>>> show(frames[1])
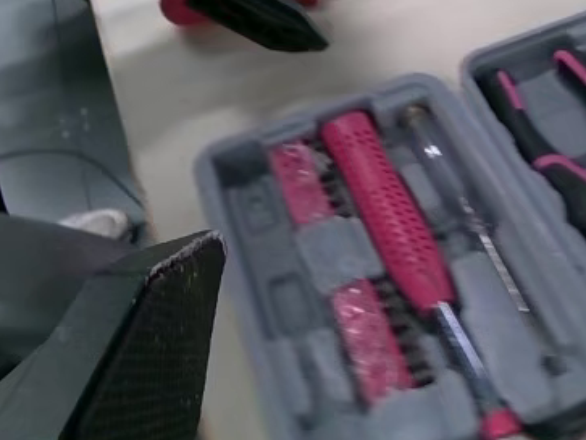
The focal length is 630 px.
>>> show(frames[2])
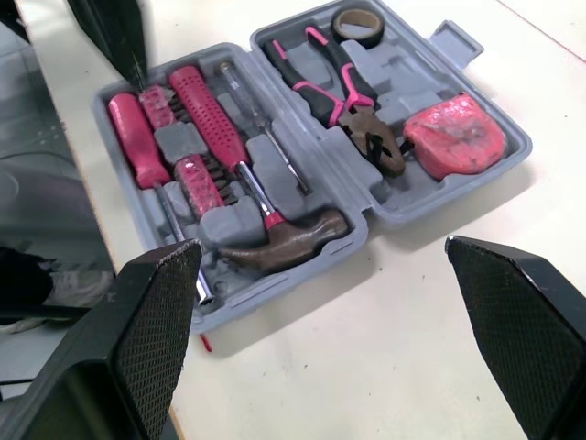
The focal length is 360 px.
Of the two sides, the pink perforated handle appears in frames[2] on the left.
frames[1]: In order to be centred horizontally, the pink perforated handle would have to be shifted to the left.
